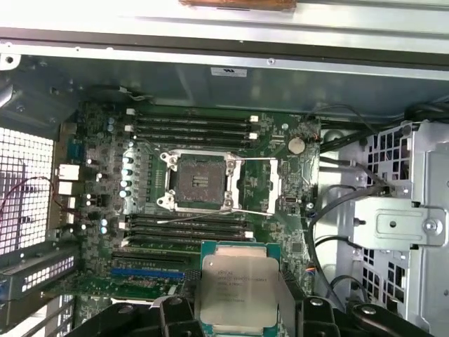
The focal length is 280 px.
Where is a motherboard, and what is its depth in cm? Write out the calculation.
Location: (175, 178)
Edge pixels: (68, 196), (312, 211)
Span in the image = √((312 − 68)² + (211 − 196)²) = 244 px
Actual span ≈ 28.9 cm
Depth = focal length × actual span / span in the image = 280 × 28.9 / 244 = 33.2 cm
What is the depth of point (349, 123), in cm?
35.7
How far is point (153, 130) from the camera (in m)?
0.342
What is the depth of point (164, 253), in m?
0.336
